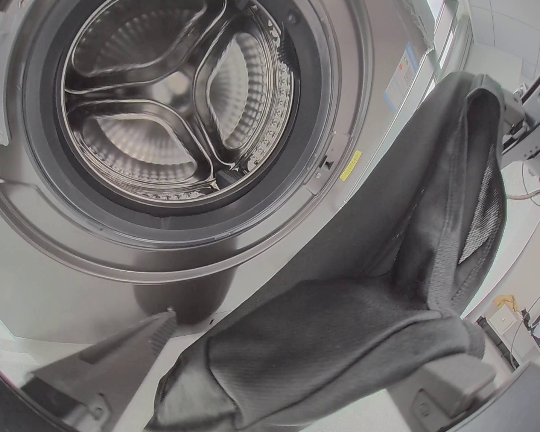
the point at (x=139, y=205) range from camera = 22.9 cm.
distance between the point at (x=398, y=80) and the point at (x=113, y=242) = 46.5 cm.
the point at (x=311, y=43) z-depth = 16.6 cm.
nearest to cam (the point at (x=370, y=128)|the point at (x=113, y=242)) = The point at (x=113, y=242).
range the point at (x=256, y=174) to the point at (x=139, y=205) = 18.2 cm.
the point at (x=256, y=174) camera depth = 31.2 cm.
